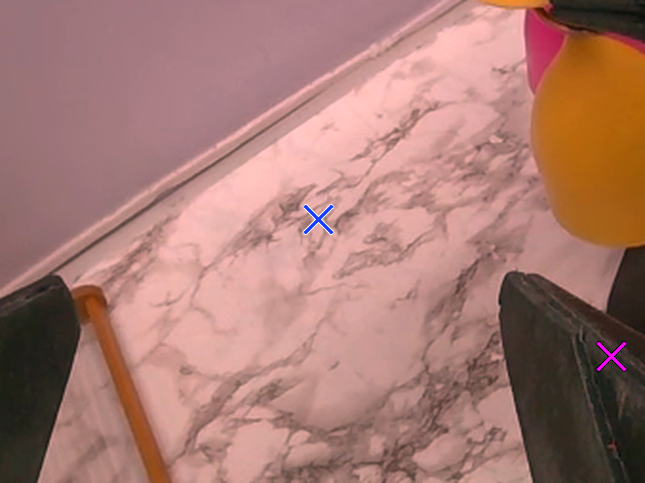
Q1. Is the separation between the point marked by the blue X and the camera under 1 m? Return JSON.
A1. {"estimate": true}

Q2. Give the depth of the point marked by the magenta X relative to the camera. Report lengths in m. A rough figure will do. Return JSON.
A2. {"estimate_m": 0.10}

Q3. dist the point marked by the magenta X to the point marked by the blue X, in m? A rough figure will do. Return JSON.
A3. {"estimate_m": 0.58}

